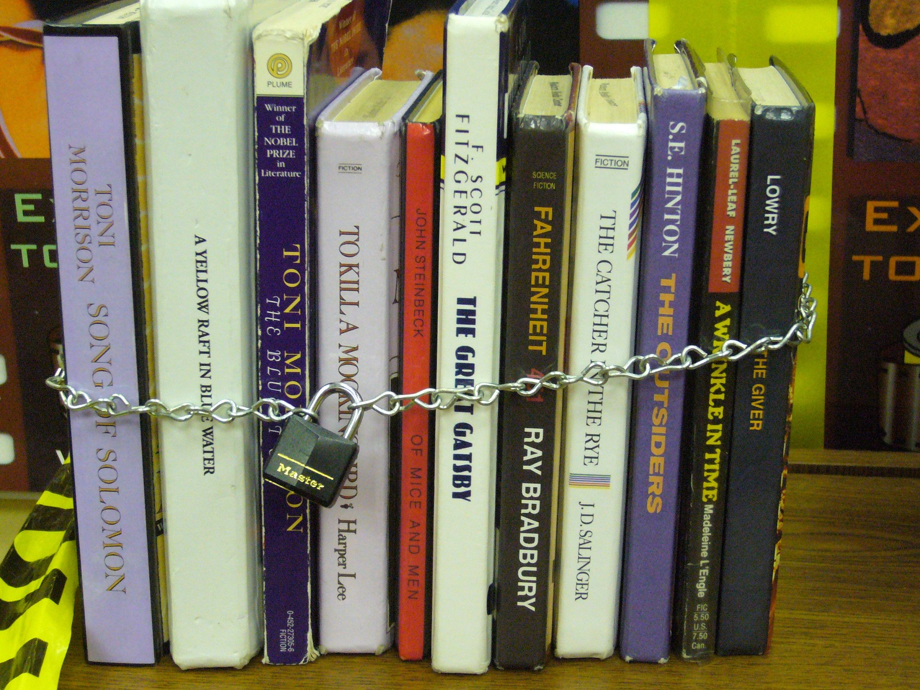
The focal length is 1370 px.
### Can you measure the white book cover at pixel column 606, row 346 to the silver chain at pixel column 453, row 396? A rough figure will do.
That's roughly 5 cm.

### Can you measure the white book spine at pixel column 468, row 345 to the hardcover book at pixel column 662, row 339? A rough figure will do.
That's roughly 6 cm.

### Can you measure the purple book spine at pixel column 104, row 343 to the padlock at pixel column 315, row 452? A rough figure will do.
That's roughly 7 cm.

### Can you measure the point at column 271, row 188 to the point at column 620, row 58? A rough figure will do.
That's roughly 19 cm.

### Can you measure the point at column 266, row 230 to the point at column 409, row 417? A rough figure will do.
That's roughly 7 cm.

### Range to the white book cover at pixel column 606, row 346? A rough figure will do.
The white book cover at pixel column 606, row 346 sits about 42 cm away.

